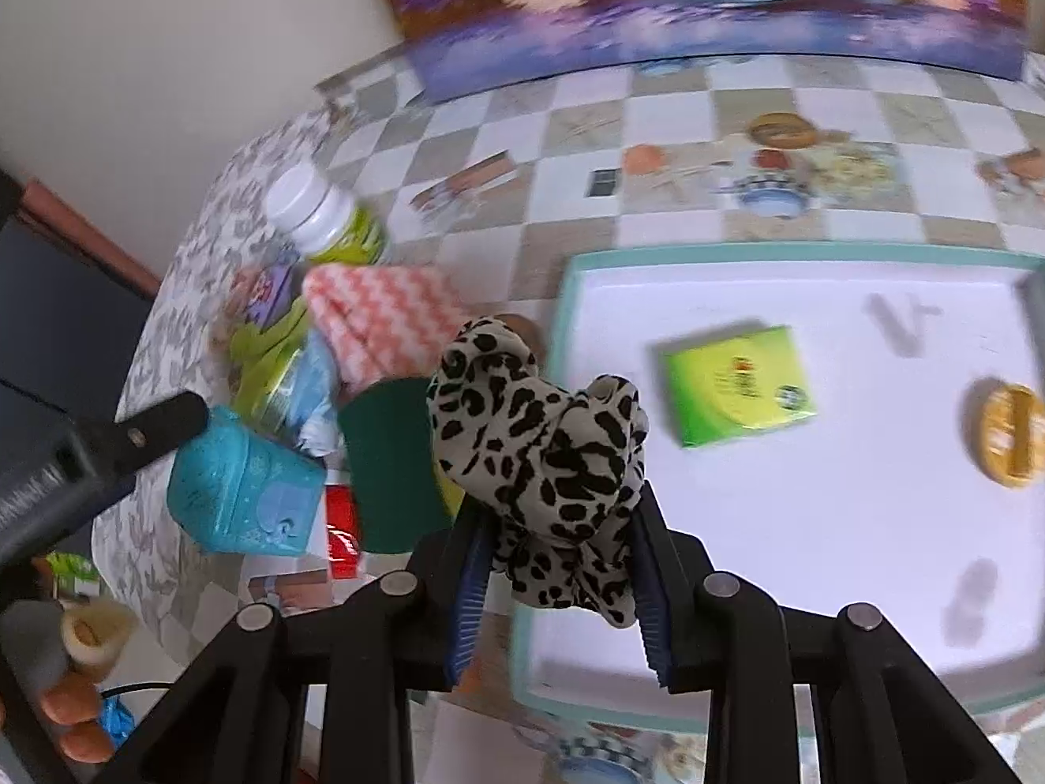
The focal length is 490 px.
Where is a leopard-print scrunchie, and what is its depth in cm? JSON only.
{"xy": [546, 455], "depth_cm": 9.2}
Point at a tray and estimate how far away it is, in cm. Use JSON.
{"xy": [870, 500], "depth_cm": 19.0}
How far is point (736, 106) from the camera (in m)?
0.307
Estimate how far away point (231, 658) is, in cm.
5.2
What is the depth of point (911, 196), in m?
0.235
